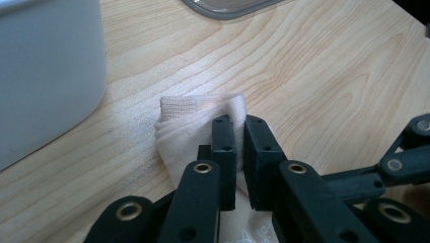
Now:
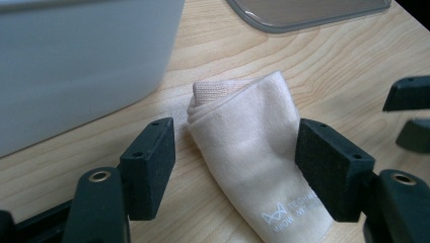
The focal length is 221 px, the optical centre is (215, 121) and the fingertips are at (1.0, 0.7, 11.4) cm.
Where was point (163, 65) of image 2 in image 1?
[99, 79]
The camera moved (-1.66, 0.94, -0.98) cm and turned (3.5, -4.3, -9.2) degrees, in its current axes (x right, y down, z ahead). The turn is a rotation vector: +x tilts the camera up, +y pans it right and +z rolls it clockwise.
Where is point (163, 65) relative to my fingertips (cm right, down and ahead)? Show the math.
Match in image 1: (99, 79)
Lens distortion: small
Without the rotation = (99, 79) rotated by (-3.5, 4.3, 9.2) degrees = (127, 78)
Shift in x = 127 - 163 = -36 px
Pixels from centre = 127 - 215 = -88 px
Depth = (focal length * move right - pixels from centre * move ahead) / shift = (221 * (-1.66) - (-88) * (-0.98)) / (-36) = (-366.86 - 86.24) / (-36) = -453.1 / (-36) = 12.6 cm
Right of the camera = (x - centre x) * depth / focal length = (163 - 215) * 12.6 / 221 = -3.0 cm
Down from the camera = (y - centre y) * depth / focal length = (65 - 121) * 12.6 / 221 = -3.2 cm
Offset = (right, down, depth) - fingertips = (-3.0, -3.2, 12.6) - (1.0, 0.7, 11.4) = (-4.0, -3.9, 1.2) cm
If I closed now, would that point be between the fingertips? no
